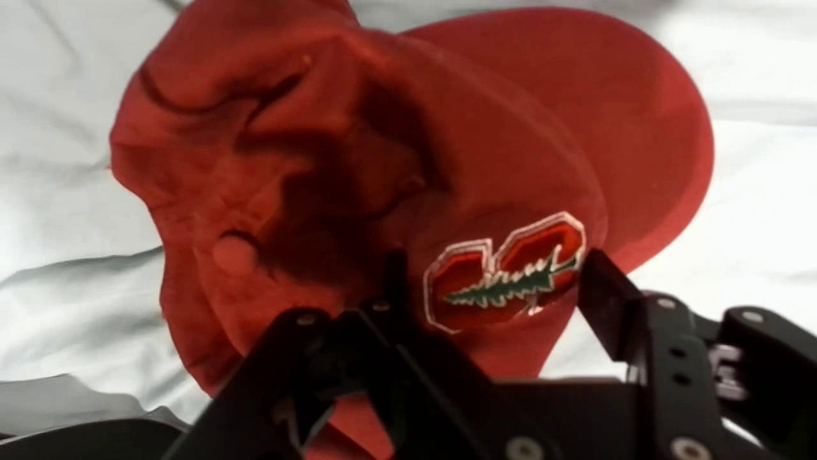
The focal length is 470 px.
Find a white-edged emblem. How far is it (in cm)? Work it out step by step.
Position in the image: (491, 314)
Edge pixels: (424, 300), (586, 251)
Size in pixels = √((586 − 424)² + (300 − 251)²) = 169 px
Actual size ≈ 5.5 cm
Distance from the camera = focal length × actual size / size in pixels = 470 × 5.5 / 169 = 15.3 cm
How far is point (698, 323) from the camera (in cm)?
12.4
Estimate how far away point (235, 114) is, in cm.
13.5
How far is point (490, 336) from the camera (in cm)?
15.1
